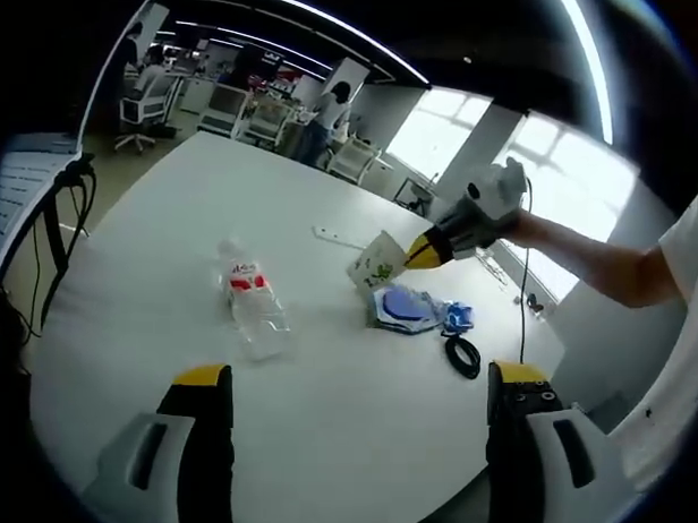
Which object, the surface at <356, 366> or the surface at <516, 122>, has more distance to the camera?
surface at <516, 122>
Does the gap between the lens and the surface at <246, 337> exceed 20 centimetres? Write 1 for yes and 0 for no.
1
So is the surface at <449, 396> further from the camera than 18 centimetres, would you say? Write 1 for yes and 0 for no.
1
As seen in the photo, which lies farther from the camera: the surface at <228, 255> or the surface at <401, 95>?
surface at <401, 95>
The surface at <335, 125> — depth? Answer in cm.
291.1
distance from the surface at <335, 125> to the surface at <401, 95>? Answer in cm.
251.0
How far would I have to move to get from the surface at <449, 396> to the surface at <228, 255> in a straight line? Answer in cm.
41.7
